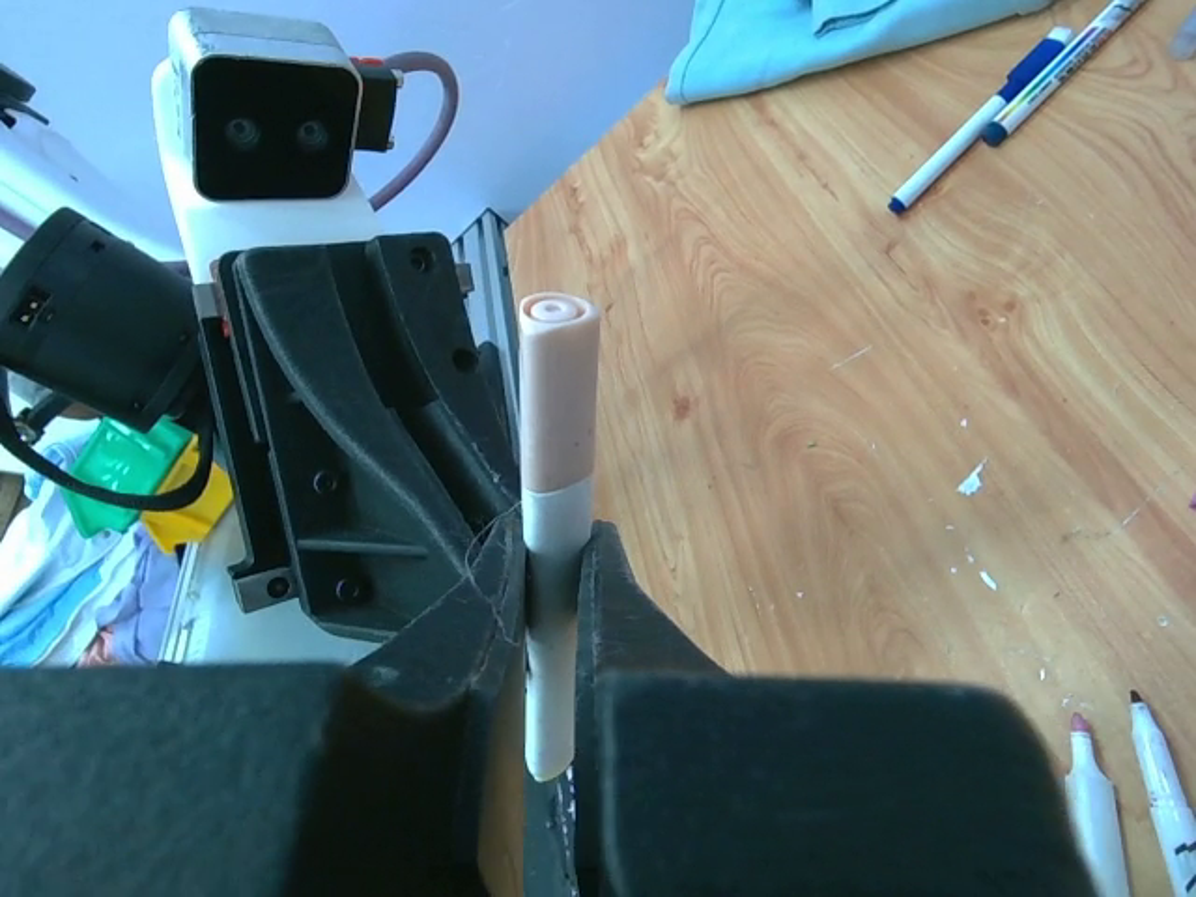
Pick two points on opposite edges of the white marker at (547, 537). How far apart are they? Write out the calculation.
Physical size ≈ 1.1 cm
Edge pixels: (524, 537), (589, 537)
Size in pixels = 589 − 524 = 65 px
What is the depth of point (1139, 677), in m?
0.233
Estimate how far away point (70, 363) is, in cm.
22.7
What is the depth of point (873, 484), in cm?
32.6
